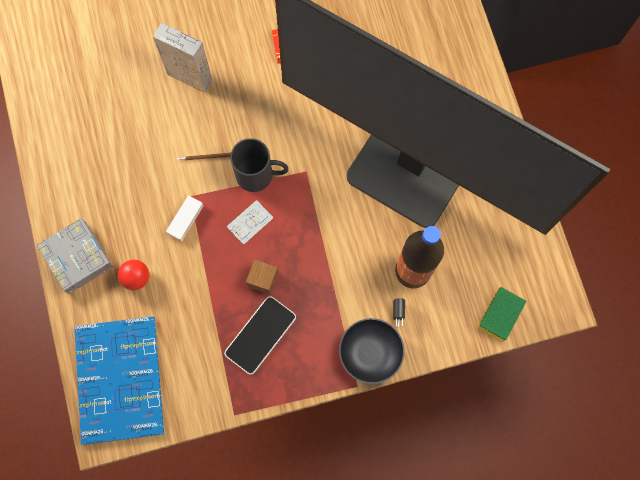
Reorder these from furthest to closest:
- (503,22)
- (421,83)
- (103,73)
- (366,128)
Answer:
(503,22)
(103,73)
(366,128)
(421,83)

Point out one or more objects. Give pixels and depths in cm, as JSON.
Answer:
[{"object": "phone", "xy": [260, 335], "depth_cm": 176.1}]

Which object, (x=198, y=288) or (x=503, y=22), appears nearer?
(x=198, y=288)

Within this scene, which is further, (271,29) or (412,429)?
(412,429)

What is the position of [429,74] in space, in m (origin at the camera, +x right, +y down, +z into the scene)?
(0.176, -0.266, 1.384)

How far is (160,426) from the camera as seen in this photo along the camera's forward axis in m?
1.712

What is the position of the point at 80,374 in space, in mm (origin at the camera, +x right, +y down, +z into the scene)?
(-482, 271, 1737)

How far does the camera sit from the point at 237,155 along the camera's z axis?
180.1 centimetres

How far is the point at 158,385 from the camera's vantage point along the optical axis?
1732mm

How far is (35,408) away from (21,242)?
507mm

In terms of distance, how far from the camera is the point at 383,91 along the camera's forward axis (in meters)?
1.539

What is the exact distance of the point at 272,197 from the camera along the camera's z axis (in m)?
1.843

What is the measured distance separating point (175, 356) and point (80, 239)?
1.022 feet

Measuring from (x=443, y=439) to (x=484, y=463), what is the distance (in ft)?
0.440

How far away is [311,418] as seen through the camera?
2.516 meters

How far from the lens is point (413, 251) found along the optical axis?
159.5 centimetres

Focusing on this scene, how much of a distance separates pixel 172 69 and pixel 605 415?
62.80 inches

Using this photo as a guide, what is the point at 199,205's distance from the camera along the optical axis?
1.814m
